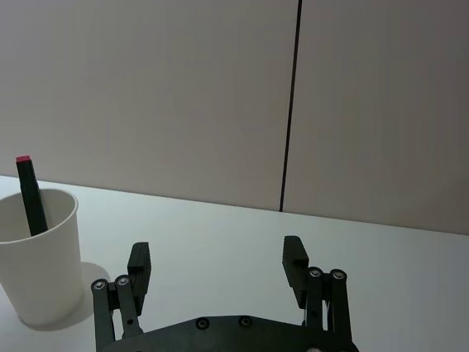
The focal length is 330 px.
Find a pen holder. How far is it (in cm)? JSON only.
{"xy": [37, 268], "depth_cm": 28.6}
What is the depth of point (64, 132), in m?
0.55
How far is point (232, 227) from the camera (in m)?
0.48
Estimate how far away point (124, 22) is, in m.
0.45
